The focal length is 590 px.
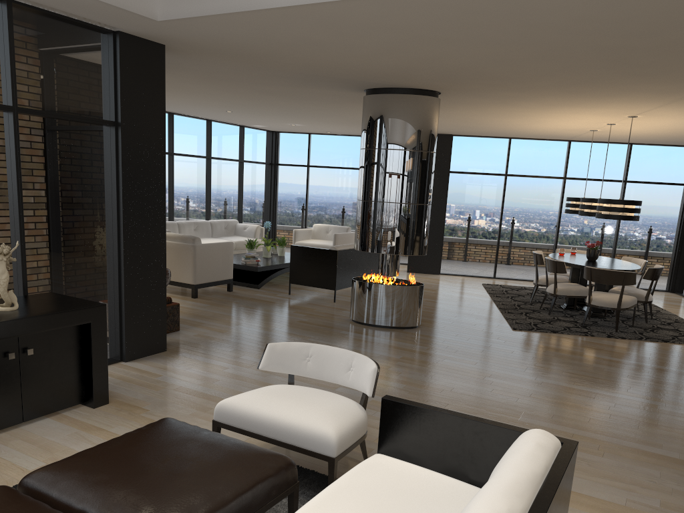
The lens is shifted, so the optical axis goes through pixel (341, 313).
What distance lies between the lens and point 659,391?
530 centimetres

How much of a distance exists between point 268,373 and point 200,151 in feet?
24.1

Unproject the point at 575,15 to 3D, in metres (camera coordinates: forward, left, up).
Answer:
(3.58, -1.42, 1.81)

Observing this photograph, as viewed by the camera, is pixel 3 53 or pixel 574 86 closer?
pixel 3 53

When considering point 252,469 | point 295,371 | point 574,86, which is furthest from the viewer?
point 574,86

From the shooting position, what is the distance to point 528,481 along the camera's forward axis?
180 cm

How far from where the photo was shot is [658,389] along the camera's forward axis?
5.36 m

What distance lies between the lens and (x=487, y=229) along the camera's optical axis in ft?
38.4

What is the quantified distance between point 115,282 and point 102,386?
123 centimetres

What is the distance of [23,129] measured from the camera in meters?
4.22

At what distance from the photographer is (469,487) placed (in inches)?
92.9

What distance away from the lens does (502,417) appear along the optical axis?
14.7ft

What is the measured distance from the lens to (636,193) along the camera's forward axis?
11.2m

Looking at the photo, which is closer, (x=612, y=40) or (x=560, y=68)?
(x=612, y=40)

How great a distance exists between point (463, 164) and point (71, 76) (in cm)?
841

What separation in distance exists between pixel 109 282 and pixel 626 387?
4.70 meters

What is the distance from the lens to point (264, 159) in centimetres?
1295

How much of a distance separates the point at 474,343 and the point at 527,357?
0.67 m

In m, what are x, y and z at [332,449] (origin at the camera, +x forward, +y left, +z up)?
(2.94, 0.05, -0.68)

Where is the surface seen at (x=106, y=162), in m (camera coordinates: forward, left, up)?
(4.86, 1.94, 1.24)

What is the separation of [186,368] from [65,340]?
1.32m

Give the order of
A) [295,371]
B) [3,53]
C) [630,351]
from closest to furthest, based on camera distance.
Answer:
[295,371], [3,53], [630,351]
